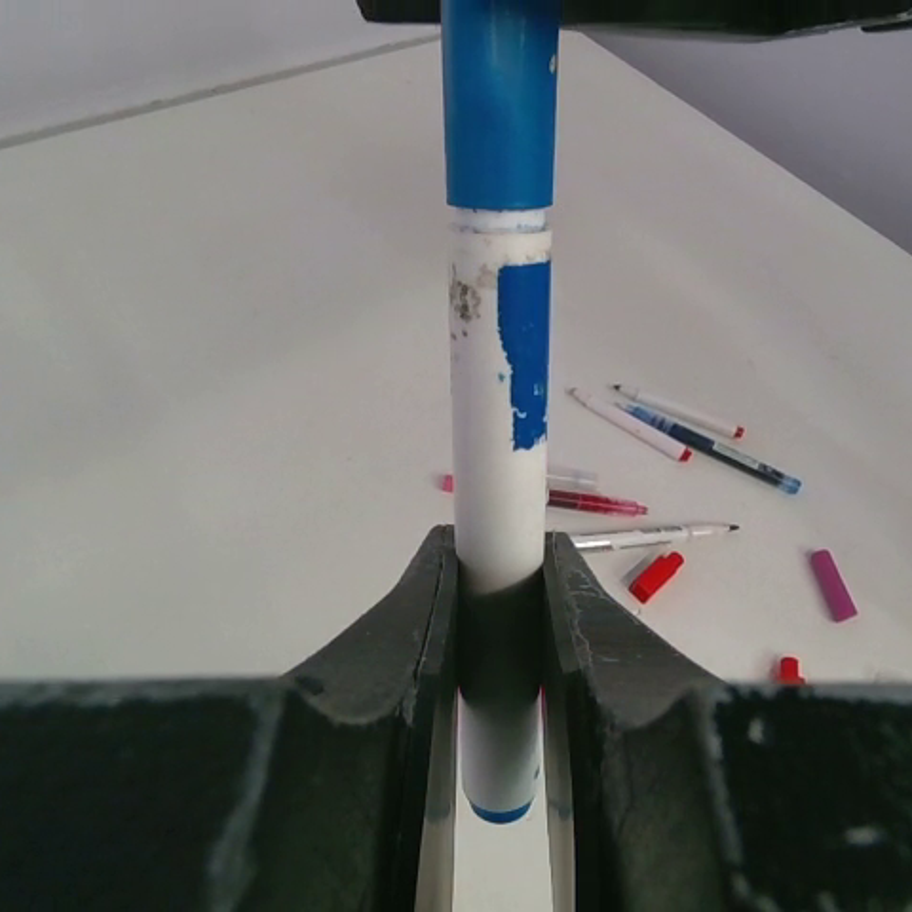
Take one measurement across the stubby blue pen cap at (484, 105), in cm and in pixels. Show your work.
Actual size ≈ 1.4 cm
Edge pixels: (445, 105), (555, 105)
Size in pixels = 555 - 445 = 110 px
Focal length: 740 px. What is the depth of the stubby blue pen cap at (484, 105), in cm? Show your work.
Depth = focal length × actual size / size in pixels = 740 × 1.4 / 110 = 9.4 cm
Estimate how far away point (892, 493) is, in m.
0.466
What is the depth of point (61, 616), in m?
0.337
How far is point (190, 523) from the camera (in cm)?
37.5
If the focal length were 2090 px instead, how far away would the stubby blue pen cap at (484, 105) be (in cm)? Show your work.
Depth = focal length × actual size / size in pixels = 2090 × 1.4 / 110 = 26.6 cm
